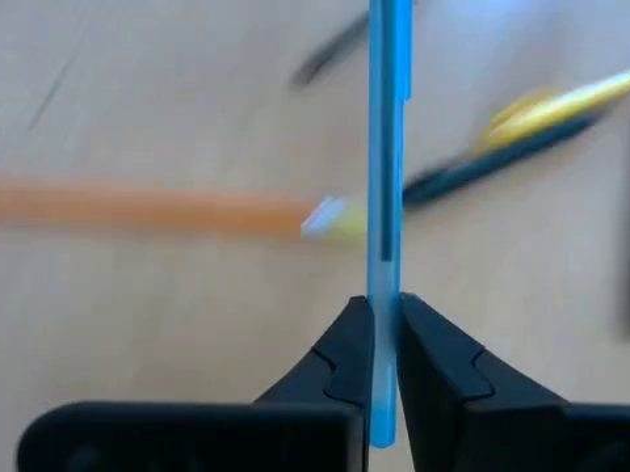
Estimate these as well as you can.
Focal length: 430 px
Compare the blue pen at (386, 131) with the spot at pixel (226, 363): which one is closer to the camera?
the blue pen at (386, 131)
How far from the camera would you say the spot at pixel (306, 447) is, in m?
0.036 m
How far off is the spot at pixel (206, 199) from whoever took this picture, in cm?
15.6 cm
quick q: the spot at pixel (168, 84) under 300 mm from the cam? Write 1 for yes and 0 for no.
1
